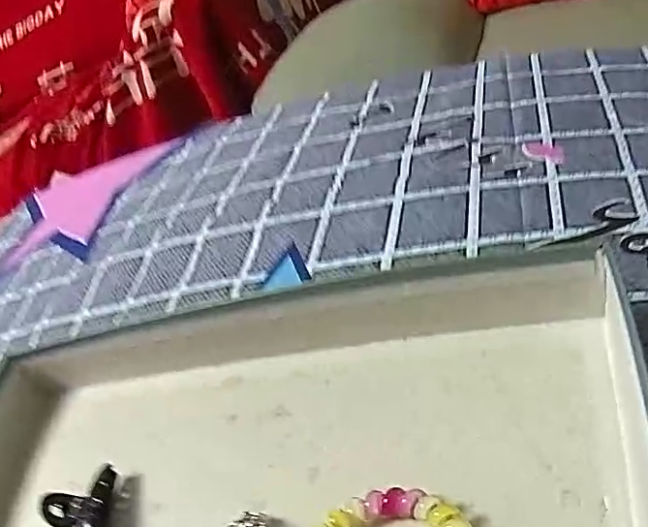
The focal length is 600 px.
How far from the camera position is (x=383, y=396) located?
21.3 cm

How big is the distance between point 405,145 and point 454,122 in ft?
0.113

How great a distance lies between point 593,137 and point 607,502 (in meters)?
0.211

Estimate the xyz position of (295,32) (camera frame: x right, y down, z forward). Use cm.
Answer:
(-5.4, -37.2, 90.6)

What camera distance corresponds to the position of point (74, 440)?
0.863 ft

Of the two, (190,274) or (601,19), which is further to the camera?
(601,19)

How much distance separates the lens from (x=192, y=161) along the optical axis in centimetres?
45.3

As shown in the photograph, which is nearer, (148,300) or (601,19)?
(148,300)

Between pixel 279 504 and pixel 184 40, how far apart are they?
0.785 m

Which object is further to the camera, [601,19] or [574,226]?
[601,19]

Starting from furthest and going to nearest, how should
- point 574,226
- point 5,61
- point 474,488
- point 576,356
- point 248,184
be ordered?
point 5,61, point 248,184, point 574,226, point 576,356, point 474,488

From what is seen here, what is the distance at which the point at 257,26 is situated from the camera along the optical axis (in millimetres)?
858

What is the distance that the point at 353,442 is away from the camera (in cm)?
20.3

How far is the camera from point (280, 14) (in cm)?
89.1

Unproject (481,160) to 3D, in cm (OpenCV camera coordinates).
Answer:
(8.2, -5.7, 31.0)

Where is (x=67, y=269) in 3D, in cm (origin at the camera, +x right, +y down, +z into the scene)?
(-18.6, -0.4, 40.8)

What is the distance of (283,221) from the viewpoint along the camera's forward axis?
1.089ft

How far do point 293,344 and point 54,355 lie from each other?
0.129 metres

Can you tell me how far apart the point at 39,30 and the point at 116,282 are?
1503 mm

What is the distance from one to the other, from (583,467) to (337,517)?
0.262 feet

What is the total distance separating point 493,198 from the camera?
0.281 meters

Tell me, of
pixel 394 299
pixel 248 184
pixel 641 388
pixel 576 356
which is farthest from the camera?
pixel 248 184

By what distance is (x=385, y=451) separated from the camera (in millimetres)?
195
